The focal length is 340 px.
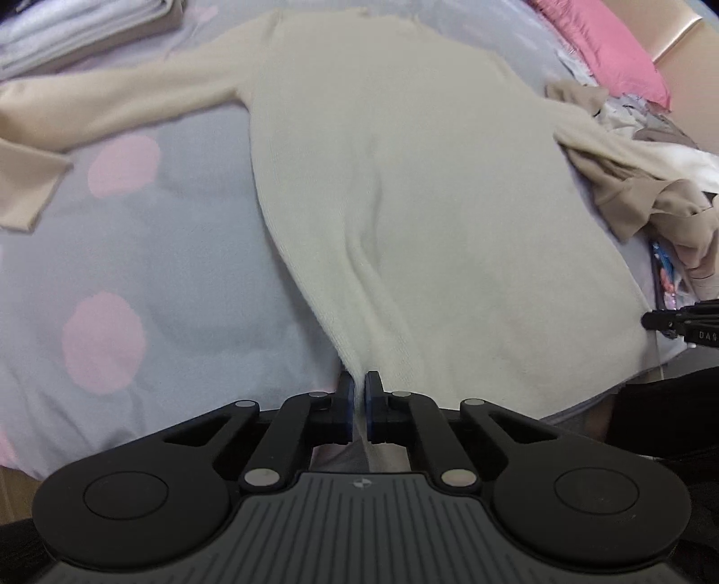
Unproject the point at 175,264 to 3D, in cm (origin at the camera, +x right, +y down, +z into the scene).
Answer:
(-12.4, -2.4, 19.9)

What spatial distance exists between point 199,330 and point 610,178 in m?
0.456

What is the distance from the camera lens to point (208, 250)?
206 mm

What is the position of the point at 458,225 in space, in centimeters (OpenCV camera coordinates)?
(7.6, -5.9, 25.2)

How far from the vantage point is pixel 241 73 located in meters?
0.251

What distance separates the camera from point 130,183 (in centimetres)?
20.5

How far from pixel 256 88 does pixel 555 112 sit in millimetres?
400

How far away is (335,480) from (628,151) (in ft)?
1.821

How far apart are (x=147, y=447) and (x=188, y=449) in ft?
0.036

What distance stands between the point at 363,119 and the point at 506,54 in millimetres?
432

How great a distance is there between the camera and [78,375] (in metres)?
0.161

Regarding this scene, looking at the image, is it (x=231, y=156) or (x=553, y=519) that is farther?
(x=231, y=156)

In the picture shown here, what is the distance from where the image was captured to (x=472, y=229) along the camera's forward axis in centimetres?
25.4

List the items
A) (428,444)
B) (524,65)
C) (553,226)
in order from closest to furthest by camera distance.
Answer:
(428,444)
(553,226)
(524,65)

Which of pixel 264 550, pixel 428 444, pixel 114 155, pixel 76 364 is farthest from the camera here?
pixel 114 155

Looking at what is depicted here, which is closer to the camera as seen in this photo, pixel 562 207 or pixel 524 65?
pixel 562 207

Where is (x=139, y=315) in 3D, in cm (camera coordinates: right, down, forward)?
(-14.5, 1.0, 18.4)

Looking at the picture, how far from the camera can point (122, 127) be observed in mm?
215

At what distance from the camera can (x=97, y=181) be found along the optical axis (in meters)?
0.198

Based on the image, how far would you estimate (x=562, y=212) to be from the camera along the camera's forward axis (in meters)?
0.288

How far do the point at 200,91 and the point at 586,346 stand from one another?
1.353 feet

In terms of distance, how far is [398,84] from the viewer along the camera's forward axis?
297 millimetres

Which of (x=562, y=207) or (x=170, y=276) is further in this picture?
(x=562, y=207)
